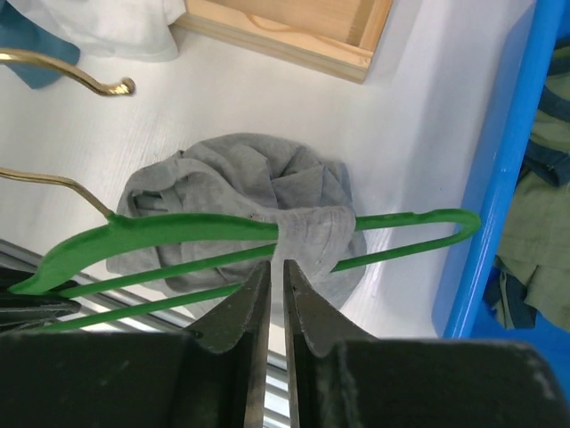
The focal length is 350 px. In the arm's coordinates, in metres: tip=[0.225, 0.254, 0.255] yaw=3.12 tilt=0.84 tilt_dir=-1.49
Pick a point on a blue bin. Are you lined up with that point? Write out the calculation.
Blue bin: pixel (515, 95)
Spot straight below the gripper: (302, 226)
Gap right in the picture ~ 0.156 m
Gap up in the picture ~ 0.103 m
Picture right, in the arm's axes = (cos(yaw), sin(yaw)) = (cos(3.12), sin(3.12)) = (-1.000, 0.022)
Picture up, in the arm's axes = (-sin(yaw), cos(yaw)) = (-0.022, -1.000)
Move = gap right * picture right + gap up * picture up = 0.156 * (-1.000, 0.022) + 0.103 * (-0.022, -1.000) = (-0.158, -0.100) m
New position = tip + move = (0.225, 0.254) + (-0.158, -0.100) = (0.067, 0.154) m
Length of the move = sqrt((-0.158)**2 + (-0.100)**2) = 0.187 m
Lined up (within 0.02 m)? 0.187 >= 0.02, so no
